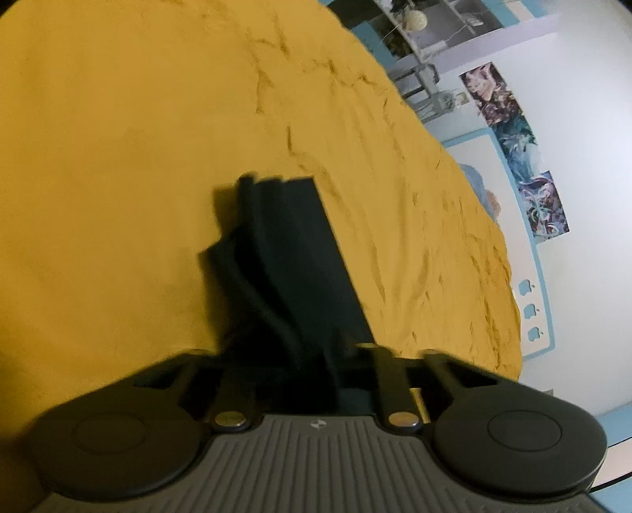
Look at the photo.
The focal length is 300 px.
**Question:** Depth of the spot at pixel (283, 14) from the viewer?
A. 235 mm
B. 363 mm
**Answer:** A

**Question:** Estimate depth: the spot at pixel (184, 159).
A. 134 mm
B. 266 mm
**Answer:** A

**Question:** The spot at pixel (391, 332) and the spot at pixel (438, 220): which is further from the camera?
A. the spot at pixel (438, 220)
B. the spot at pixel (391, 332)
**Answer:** A

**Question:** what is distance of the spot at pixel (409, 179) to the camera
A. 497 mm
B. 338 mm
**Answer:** A

